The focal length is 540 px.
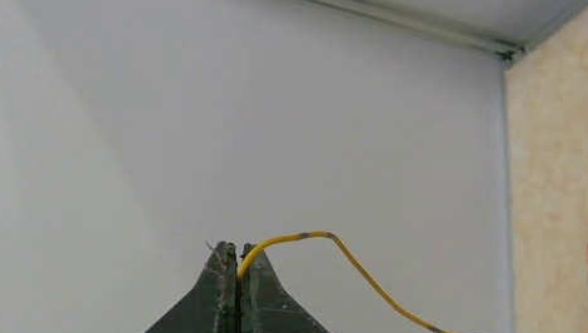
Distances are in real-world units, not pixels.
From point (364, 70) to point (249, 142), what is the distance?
24.1 centimetres

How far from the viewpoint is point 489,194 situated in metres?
0.889

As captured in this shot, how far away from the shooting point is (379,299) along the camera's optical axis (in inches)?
30.21

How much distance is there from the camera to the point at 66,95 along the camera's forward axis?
735mm

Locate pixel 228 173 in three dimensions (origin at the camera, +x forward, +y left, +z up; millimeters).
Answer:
(768, 95, -10)

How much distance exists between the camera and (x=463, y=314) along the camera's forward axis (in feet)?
2.621

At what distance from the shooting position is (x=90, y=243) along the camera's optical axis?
0.674 meters

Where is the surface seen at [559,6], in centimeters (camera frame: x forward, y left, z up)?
(88.8, -40.9, 24.7)

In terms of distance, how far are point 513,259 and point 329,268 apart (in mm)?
275

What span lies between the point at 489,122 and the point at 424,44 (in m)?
0.171

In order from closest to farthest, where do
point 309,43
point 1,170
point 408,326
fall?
1. point 1,170
2. point 408,326
3. point 309,43

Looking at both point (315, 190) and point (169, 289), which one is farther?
point (315, 190)

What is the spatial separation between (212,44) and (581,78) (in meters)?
0.523

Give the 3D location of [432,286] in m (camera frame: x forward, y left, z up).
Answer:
(0.801, -0.198, -0.174)

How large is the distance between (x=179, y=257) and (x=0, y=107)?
1.042 feet

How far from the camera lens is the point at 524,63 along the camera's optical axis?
905 millimetres

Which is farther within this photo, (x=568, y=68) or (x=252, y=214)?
(x=568, y=68)

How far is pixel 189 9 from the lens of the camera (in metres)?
0.848

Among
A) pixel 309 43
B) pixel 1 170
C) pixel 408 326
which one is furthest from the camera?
pixel 309 43

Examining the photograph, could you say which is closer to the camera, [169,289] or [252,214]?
[169,289]

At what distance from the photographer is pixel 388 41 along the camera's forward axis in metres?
0.941

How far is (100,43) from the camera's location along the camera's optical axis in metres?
0.781

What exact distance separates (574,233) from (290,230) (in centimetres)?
36.4
